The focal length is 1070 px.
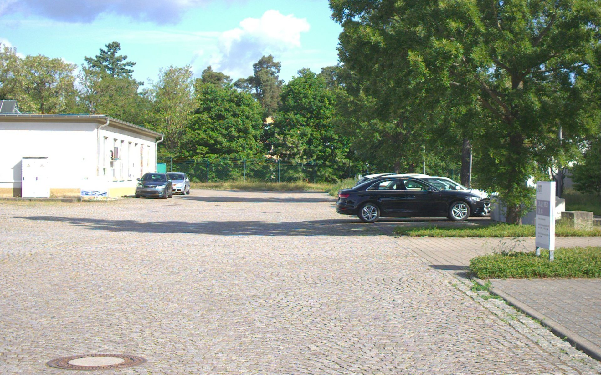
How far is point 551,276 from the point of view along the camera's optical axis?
49.6ft

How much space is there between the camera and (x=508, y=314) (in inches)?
466

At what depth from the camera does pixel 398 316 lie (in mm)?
11623

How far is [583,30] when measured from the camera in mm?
23341

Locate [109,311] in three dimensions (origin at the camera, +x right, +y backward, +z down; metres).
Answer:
(-2.12, -12.01, 1.43)

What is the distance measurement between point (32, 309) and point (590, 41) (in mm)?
15000

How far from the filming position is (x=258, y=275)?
16214mm

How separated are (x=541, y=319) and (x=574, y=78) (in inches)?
549

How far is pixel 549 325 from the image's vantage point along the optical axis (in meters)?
10.8

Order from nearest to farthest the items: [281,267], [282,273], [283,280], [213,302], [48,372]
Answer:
[48,372]
[213,302]
[283,280]
[282,273]
[281,267]

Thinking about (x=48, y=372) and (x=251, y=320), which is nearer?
(x=48, y=372)

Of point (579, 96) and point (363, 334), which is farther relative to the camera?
point (579, 96)

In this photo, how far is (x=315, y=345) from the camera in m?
9.74

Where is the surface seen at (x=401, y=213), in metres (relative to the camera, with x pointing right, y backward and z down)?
(3.24, -33.71, 0.92)

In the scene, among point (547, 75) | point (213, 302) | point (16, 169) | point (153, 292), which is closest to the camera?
point (213, 302)

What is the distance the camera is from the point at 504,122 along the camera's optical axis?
26.6 m

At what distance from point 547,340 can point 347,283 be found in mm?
5212

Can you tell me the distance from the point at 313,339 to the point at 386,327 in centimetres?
101

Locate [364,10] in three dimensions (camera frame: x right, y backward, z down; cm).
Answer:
(161, -2624, -421)

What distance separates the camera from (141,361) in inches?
353

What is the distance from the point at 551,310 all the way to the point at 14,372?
615 cm

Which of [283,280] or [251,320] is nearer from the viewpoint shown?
[251,320]

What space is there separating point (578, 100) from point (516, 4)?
4.24m
